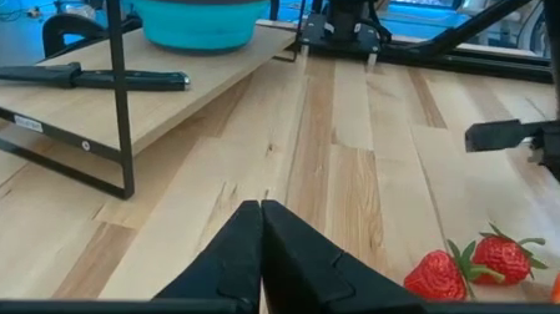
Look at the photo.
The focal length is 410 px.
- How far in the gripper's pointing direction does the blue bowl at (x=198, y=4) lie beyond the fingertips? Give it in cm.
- 36.2cm.
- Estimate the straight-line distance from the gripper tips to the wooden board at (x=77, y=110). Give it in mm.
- 288mm.
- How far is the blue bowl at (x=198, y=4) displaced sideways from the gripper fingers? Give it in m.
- Left 0.043m.
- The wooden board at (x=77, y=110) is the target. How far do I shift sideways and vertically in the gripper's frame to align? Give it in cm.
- Left 14.3cm; down 3.5cm.
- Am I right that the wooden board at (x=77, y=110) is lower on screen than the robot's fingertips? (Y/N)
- N.
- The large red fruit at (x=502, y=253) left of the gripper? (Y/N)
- N.
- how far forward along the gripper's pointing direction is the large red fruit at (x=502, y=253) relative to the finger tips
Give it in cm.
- 12.1cm.
